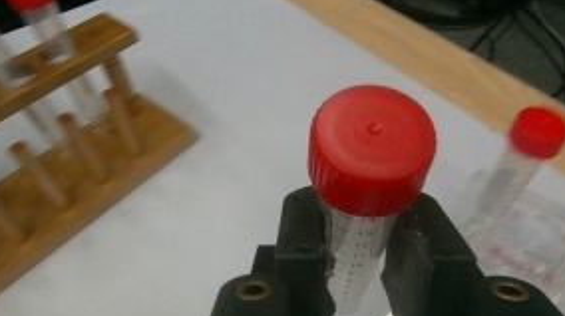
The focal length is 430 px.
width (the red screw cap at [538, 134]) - 0.019 m
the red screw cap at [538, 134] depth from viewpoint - 0.164 m
